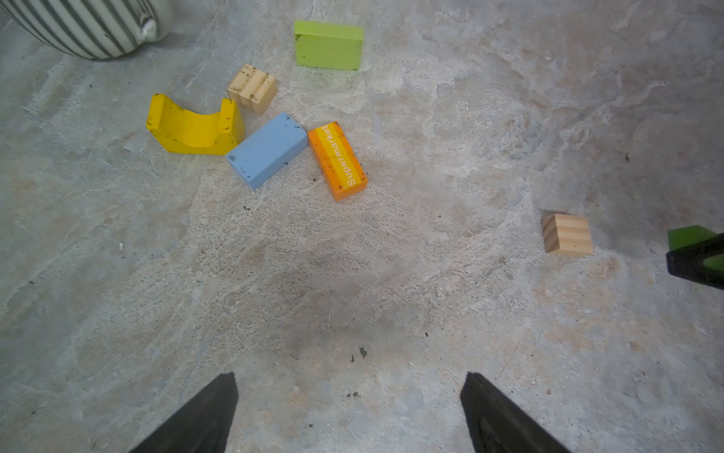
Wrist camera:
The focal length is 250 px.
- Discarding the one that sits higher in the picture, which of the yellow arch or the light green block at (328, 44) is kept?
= the yellow arch
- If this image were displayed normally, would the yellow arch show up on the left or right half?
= left
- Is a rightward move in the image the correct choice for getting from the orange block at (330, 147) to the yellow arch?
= no
